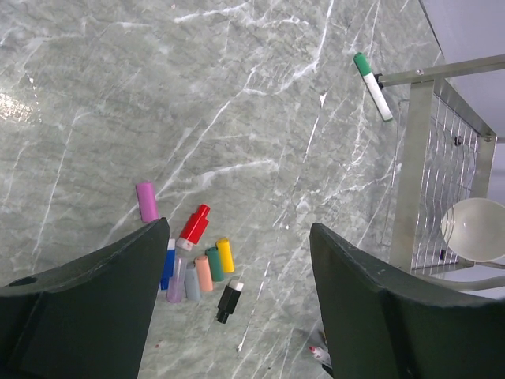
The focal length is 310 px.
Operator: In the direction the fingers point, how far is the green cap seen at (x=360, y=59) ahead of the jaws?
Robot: 31 centimeters
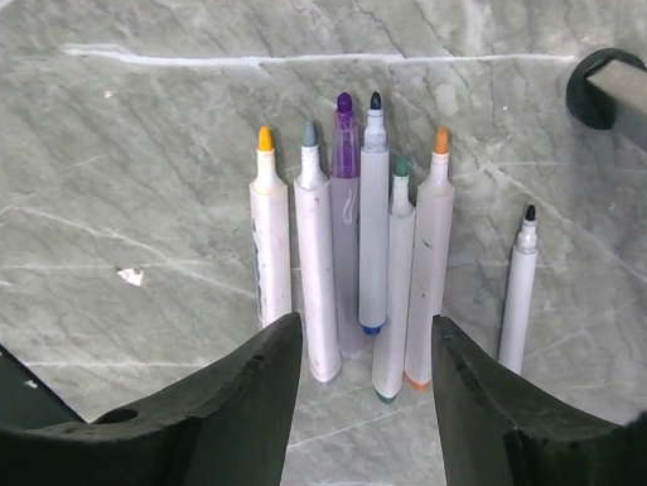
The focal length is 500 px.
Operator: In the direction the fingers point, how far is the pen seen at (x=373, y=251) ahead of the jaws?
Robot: 3 centimeters
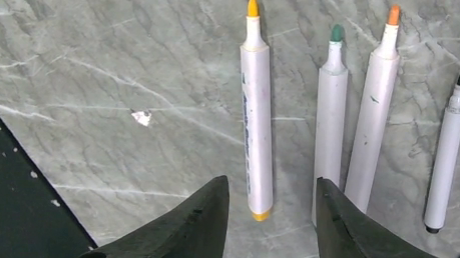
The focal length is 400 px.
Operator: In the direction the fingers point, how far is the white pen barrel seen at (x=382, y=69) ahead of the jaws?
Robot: 5 centimeters
